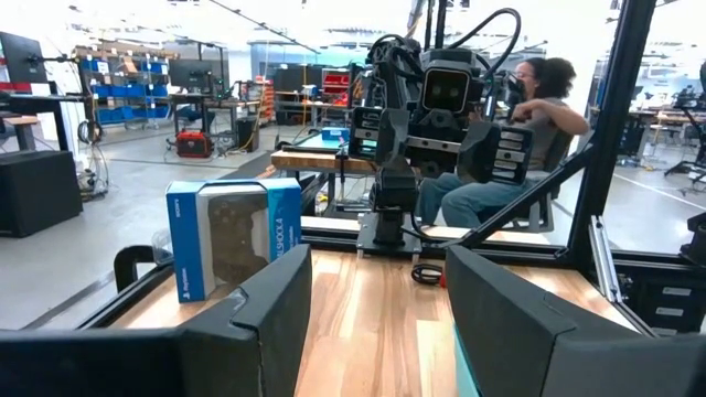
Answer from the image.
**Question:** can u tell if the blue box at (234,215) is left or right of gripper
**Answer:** Left.

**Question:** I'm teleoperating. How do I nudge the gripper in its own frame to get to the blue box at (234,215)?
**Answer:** Left 185 millimetres, down 138 millimetres and forward 376 millimetres.

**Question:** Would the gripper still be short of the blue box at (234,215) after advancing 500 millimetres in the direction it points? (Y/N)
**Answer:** N.

